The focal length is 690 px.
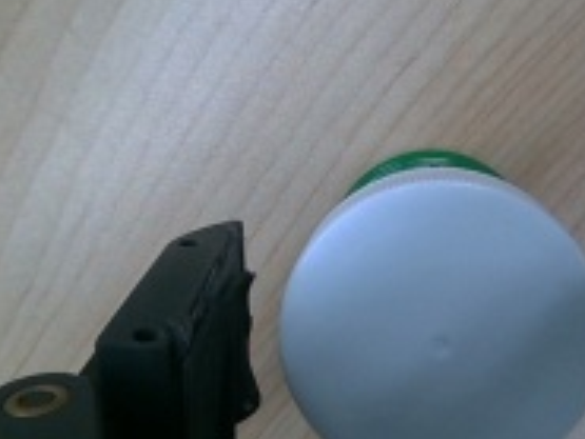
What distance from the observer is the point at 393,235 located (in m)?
0.08

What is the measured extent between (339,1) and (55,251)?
0.253 feet

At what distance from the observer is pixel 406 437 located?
0.279 ft

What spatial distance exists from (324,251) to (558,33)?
7.1cm

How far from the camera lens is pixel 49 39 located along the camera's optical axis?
0.14 meters

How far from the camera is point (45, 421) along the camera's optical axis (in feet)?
0.22

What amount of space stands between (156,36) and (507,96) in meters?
0.07

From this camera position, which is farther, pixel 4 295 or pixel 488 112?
pixel 4 295

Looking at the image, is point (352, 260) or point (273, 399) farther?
point (273, 399)

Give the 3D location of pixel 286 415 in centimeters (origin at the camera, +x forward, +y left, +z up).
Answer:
(14.6, 0.1, -4.2)

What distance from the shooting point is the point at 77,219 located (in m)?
0.15

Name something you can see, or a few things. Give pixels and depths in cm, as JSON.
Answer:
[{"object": "small white-capped green jar", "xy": [444, 339], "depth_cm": 8.3}]

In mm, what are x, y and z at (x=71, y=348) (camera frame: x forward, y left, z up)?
(151, 47, -28)

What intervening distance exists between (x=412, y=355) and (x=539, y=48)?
0.07 metres

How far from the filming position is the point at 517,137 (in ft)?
0.42

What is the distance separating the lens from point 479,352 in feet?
0.27

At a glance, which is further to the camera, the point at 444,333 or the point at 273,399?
the point at 273,399

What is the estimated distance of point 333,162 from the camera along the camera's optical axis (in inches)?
5.30
